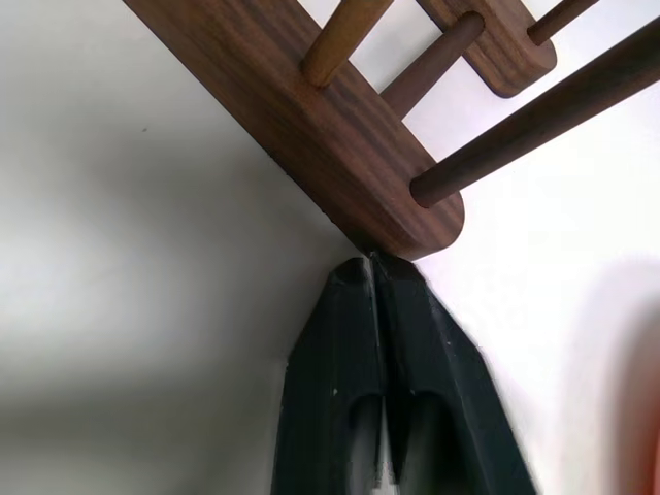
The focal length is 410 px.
Q1. What's the camera depth reading for the point at (397, 336)?
(A) 3.3 centimeters
(B) 6.6 centimeters
(C) 4.6 centimeters
(D) 9.3 centimeters
A1. B

Q2. Estimate the distance between the camera and the point at (342, 27).
(A) 7.3 centimeters
(B) 46.1 centimeters
(C) 25.0 centimeters
(D) 13.5 centimeters
A2. A

Q3. Compute the depth of the point at (220, 358) in camera coordinates.
(A) 83.6 centimeters
(B) 8.1 centimeters
(C) 17.6 centimeters
(D) 38.4 centimeters
A3. B

